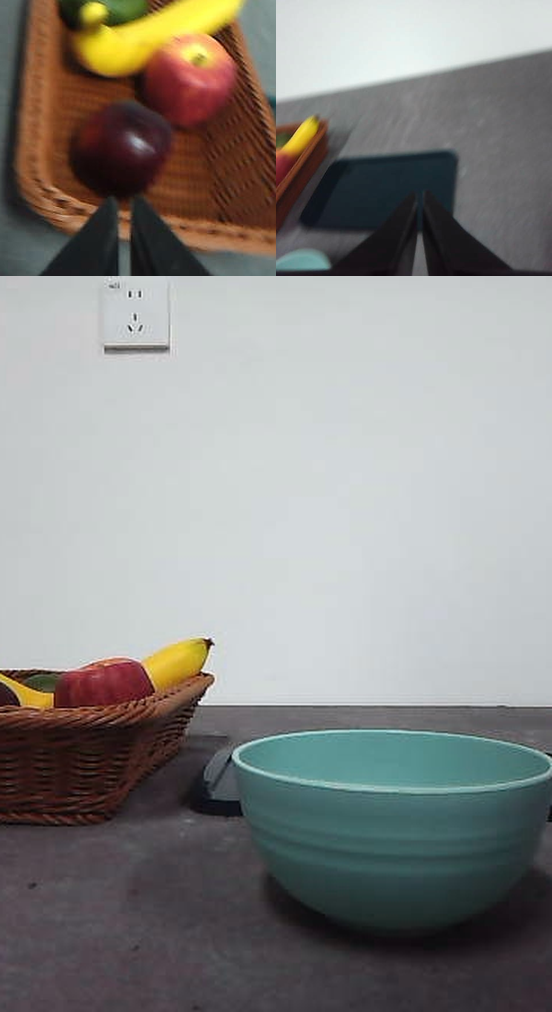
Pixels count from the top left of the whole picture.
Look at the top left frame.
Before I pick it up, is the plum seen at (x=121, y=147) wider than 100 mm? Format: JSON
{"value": false}

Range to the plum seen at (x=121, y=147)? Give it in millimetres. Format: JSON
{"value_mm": 318}

